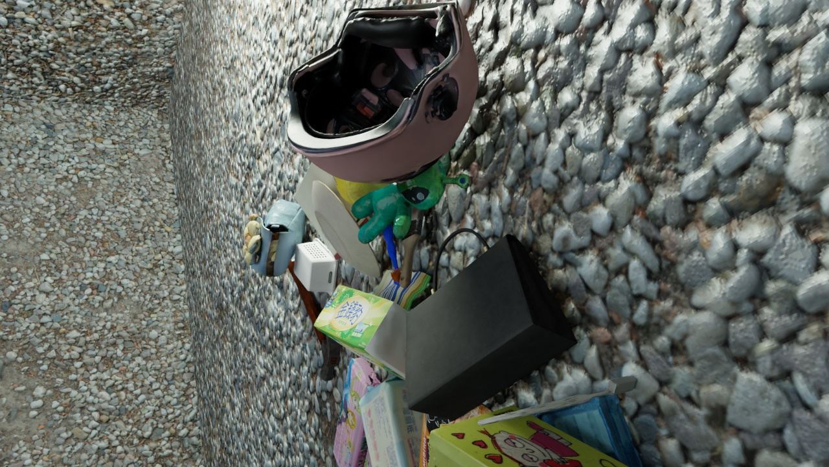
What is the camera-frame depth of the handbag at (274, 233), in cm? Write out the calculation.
Edges: (290, 201), (269, 276)
Real size parallel to the image plane ≈ 16.3 cm
Size in the image = √((290 - 269)² + (276 - 201)²) = 78 px
Focal length ≈ 590 px
Depth = focal length × real size / size in the image = 590 × 16.3 / 78 = 123.3 cm
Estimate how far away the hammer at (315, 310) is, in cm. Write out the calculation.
Edges: (293, 261), (329, 380)
Real size parallel to the image plane ≈ 26.0 cm
Size in the image = √((329 - 293)² + (380 - 261)²) = 124 px
Depth = focal length × real size / size in the image = 590 × 26.0 / 124 = 123.7 cm
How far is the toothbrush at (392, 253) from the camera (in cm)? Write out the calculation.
Edges: (386, 226), (398, 280)
Real size parallel to the image plane ≈ 8.1 cm
Size in the image = √((398 - 386)² + (280 - 226)²) = 55 px
Depth = focal length × real size / size in the image = 590 × 8.1 / 55 = 86.9 cm
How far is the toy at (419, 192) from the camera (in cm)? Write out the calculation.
Edges: (357, 233), (470, 177)
Real size parallel to the image plane ≈ 17.0 cm
Size in the image = √((470 - 357)² + (233 - 177)²) = 126 px
Depth = focal length × real size / size in the image = 590 × 17.0 / 126 = 79.6 cm
